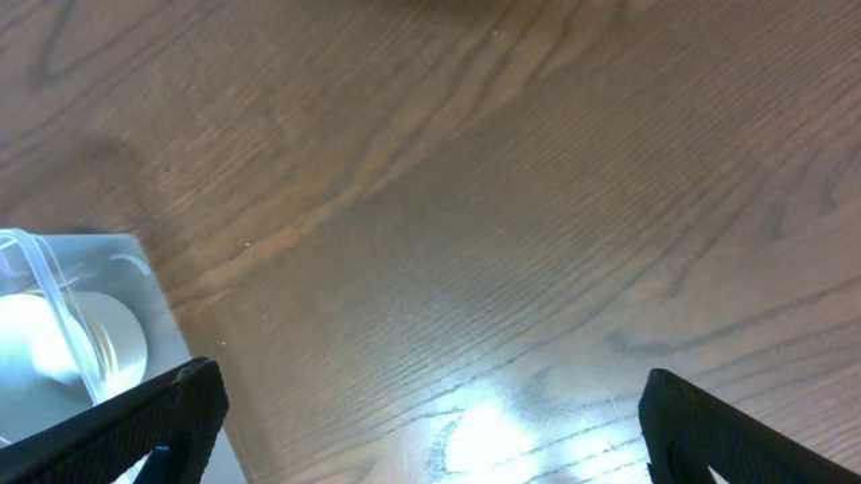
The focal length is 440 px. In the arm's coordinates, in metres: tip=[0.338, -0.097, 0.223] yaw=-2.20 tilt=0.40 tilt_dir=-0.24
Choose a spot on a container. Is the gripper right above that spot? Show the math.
Container: pixel (78, 277)
Going straight down, the gripper lands at: (477, 267)
Error right in the image ~ -0.294 m
Error up in the image ~ -0.010 m
Image right, in the arm's axes = (cos(yaw), sin(yaw)) = (cos(-2.20), sin(-2.20)) = (-0.589, -0.808)
Image up, in the arm's axes = (-sin(yaw), cos(yaw)) = (0.808, -0.589)
Move = error right * image right + error up * image up = -0.294 * (-0.589, -0.808) + (-0.010) * (0.808, -0.589) = (0.165, 0.243) m
Target = tip + move = (0.338, -0.097) + (0.165, 0.243) = (0.503, 0.146) m
Distance to move = sqrt(0.165**2 + 0.243**2) = 0.294 m
Lined up (within 0.02 m)? 0.294 >= 0.02, so no
